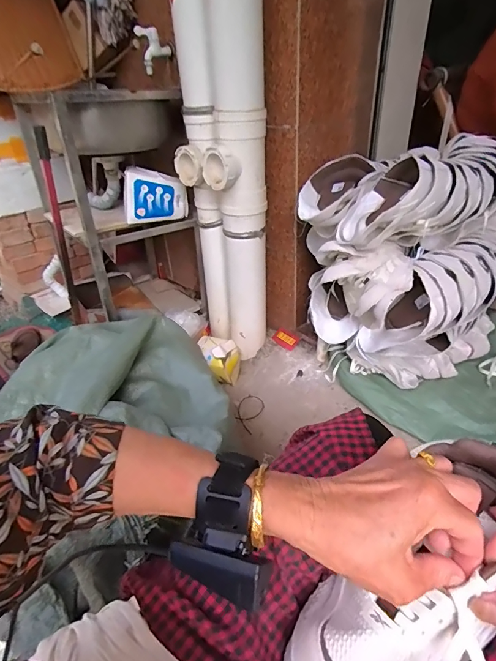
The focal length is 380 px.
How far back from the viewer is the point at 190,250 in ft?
4.831

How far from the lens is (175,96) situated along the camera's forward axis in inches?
38.58

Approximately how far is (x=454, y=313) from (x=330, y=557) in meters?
0.635

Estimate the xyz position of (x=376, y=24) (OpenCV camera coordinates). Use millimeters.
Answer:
(292, -698, 870)

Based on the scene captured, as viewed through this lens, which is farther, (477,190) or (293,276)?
(293,276)

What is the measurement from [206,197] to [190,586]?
2.838 ft

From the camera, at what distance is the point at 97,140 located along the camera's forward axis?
94.6 cm

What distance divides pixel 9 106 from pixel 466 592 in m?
1.524

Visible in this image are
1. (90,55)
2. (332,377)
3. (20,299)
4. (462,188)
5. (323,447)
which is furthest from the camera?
(20,299)

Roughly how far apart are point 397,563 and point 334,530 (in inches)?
1.65

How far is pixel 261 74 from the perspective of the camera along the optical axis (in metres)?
0.806

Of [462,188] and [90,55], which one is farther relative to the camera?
[90,55]

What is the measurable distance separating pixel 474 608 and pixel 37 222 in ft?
4.897

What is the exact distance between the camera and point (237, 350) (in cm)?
111.4

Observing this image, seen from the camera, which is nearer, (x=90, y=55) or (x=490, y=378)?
(x=490, y=378)

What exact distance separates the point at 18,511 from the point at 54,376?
0.646 metres

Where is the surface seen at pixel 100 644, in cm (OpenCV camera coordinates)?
(-12.1, 25.8, 31.3)

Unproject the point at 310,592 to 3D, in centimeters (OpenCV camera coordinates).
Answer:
(5.4, 22.6, 32.9)

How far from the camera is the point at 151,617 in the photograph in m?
0.321

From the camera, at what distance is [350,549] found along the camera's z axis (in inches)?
9.04

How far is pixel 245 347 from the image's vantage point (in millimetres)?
1137

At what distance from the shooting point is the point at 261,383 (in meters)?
1.062

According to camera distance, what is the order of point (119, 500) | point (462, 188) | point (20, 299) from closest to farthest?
point (119, 500), point (462, 188), point (20, 299)
